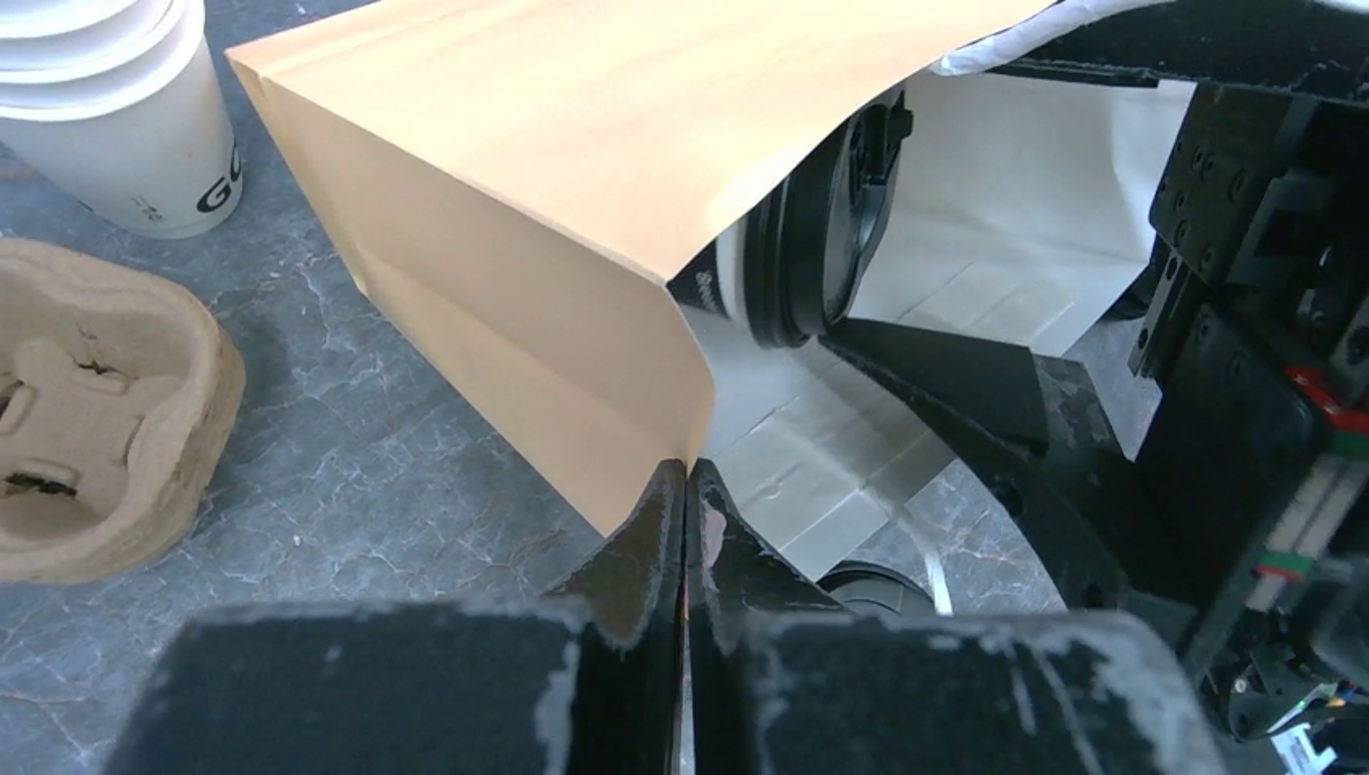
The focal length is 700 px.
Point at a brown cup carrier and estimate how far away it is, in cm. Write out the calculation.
Position in the image: (121, 362)
Edges: (122, 268), (122, 569)
Apparent span = 569 − 268 = 301 px
True span ≈ 10.3 cm
Distance from the camera = focal length × true span / apparent span = 700 × 10.3 / 301 = 24.0 cm
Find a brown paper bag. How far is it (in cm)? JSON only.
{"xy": [530, 144], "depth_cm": 13.6}
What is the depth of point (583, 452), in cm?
17.8
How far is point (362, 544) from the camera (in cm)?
30.9
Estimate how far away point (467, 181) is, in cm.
13.3
